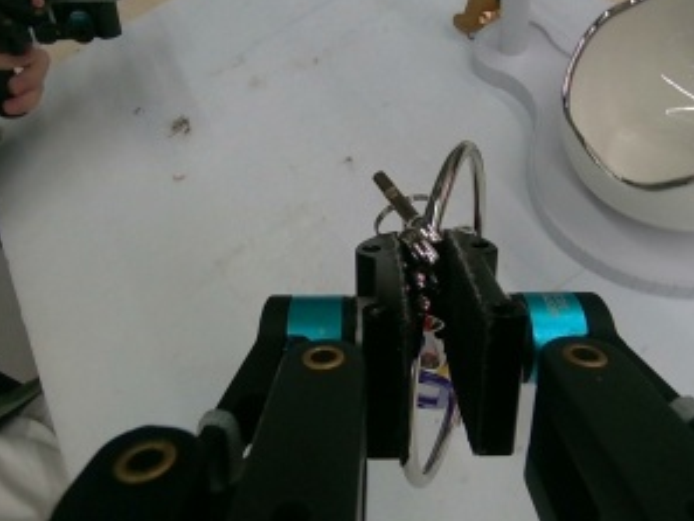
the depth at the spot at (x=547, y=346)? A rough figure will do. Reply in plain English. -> I'd say 7 cm.
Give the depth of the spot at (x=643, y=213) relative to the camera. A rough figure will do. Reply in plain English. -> The spot at (x=643, y=213) sits about 25 cm away.
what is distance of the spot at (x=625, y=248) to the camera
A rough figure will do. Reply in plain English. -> About 28 cm from the camera.
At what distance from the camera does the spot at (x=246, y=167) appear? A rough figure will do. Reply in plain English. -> Close to 39 cm.
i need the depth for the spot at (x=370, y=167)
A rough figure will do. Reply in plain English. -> It's 37 cm away.
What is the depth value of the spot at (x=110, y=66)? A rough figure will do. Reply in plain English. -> 49 cm from the camera.
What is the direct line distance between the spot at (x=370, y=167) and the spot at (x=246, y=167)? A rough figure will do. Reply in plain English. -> Roughly 10 cm.
